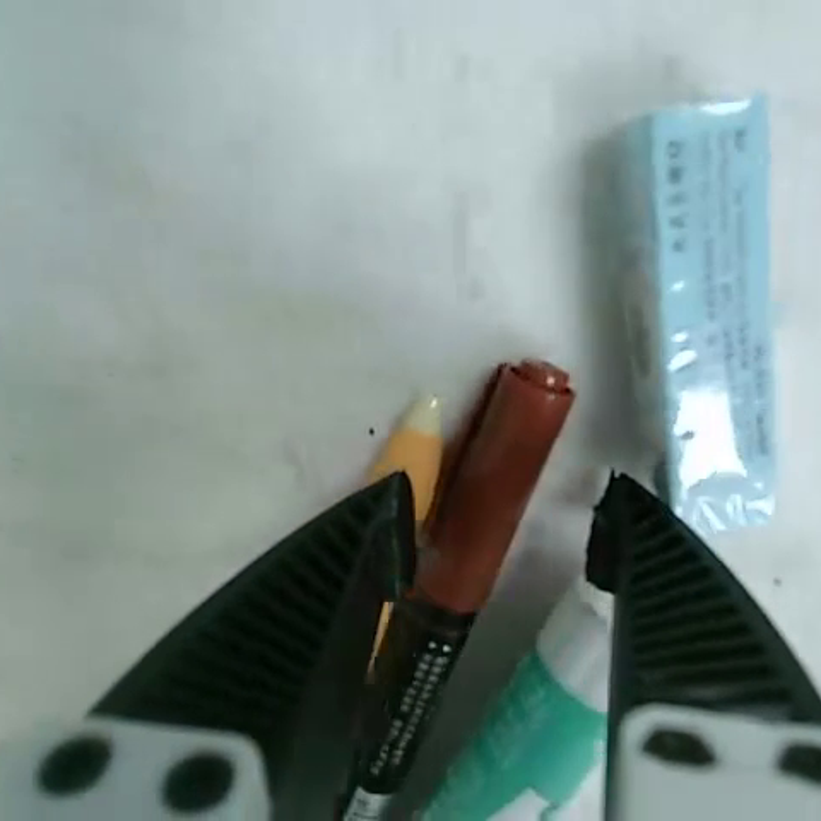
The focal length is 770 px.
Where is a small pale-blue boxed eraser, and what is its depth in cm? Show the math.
Position in the image: (695, 161)
Edges: (691, 105), (708, 532)
Apparent size = √((708 - 691)² + (532 - 105)²) = 427 px
True size ≈ 7.2 cm
Distance from the camera = focal length · true size / apparent size = 770 · 7.2 / 427 = 13.0 cm
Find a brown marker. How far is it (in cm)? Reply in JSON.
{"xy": [498, 457], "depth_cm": 13.8}
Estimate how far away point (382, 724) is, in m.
0.15
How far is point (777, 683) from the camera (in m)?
0.09
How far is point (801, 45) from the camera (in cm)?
12.6
